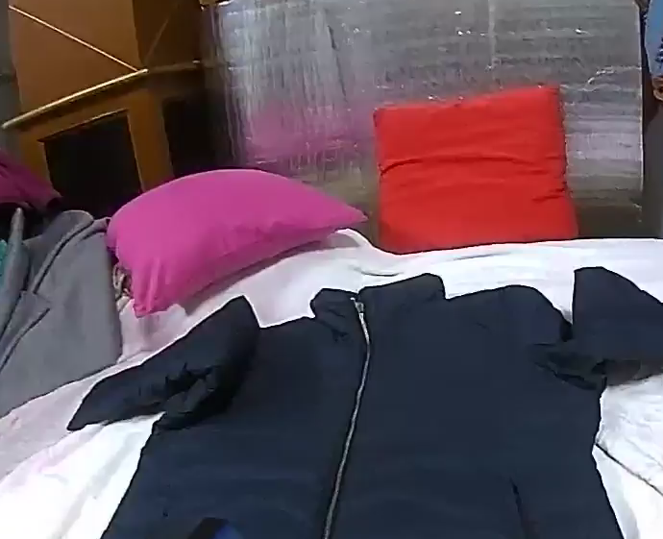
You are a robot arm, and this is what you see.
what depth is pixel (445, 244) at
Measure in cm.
110.8 centimeters
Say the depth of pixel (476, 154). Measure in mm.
1183 millimeters
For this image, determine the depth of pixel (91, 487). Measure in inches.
23.0 inches
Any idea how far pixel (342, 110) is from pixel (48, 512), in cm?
105.7 centimeters
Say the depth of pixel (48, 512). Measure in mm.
561 millimeters
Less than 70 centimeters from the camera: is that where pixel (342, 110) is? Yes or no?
no
